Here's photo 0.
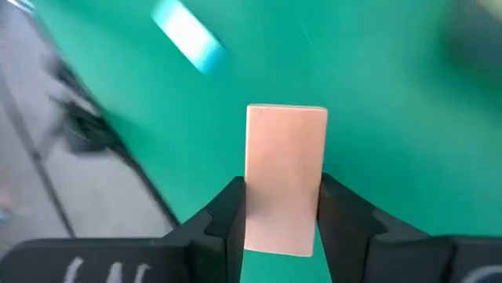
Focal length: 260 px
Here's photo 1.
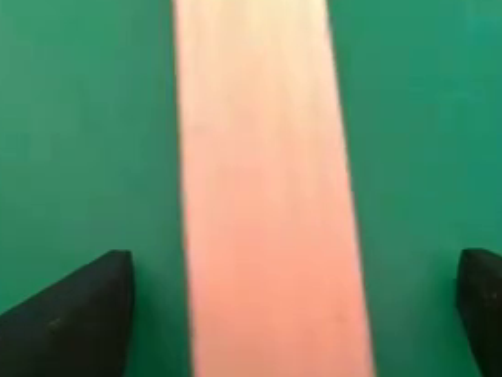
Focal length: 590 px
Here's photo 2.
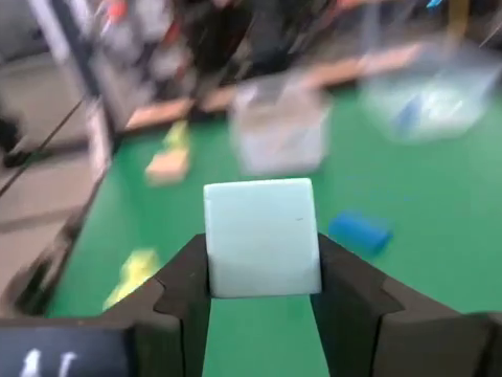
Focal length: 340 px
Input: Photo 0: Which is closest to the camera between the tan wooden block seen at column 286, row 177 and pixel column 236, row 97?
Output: the tan wooden block seen at column 286, row 177
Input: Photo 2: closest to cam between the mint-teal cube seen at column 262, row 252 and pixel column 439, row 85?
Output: the mint-teal cube seen at column 262, row 252
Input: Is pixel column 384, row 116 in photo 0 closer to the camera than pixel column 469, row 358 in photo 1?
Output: no
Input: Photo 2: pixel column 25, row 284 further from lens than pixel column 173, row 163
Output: no
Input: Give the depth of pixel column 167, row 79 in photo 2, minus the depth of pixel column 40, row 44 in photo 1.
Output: 2.639 meters
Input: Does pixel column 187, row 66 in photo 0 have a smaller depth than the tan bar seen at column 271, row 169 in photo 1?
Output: no
